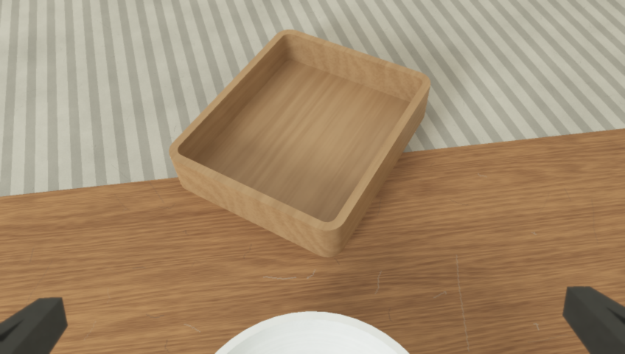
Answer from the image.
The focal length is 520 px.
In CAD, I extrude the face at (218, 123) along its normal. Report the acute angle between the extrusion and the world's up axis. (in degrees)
About 90 deg
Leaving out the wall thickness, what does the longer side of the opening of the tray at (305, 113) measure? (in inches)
About 5.2 inches
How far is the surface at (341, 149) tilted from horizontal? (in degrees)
About 0 deg
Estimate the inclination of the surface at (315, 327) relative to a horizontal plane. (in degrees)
About 77 deg
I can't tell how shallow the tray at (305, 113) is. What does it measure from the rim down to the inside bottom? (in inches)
About 1.0 inches
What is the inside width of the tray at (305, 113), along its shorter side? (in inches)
About 4.3 inches
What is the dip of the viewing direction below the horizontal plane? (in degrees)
About 53 deg
